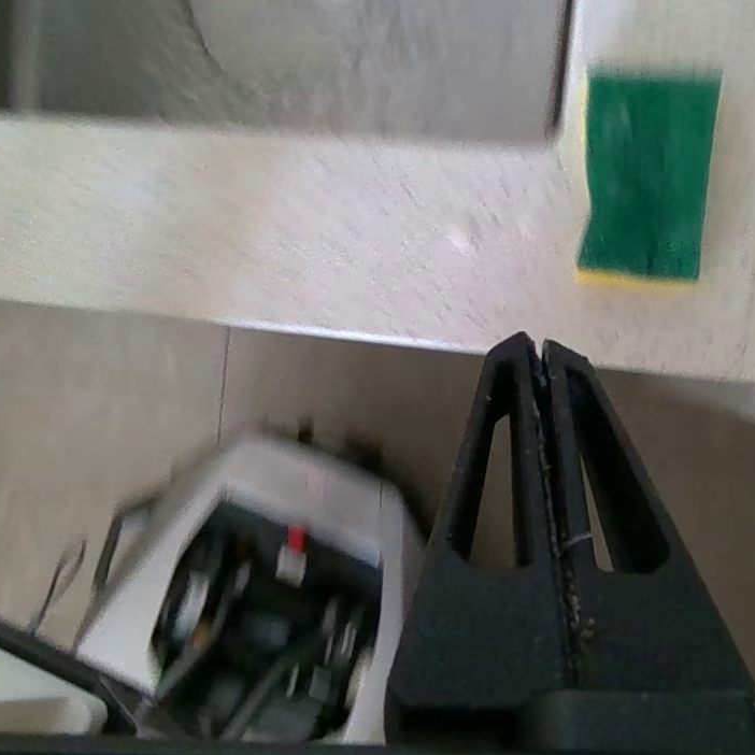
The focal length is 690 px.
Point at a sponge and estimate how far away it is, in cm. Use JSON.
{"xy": [653, 111], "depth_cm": 33.0}
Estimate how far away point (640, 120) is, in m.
0.332
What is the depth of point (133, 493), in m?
1.464
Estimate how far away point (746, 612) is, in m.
1.368
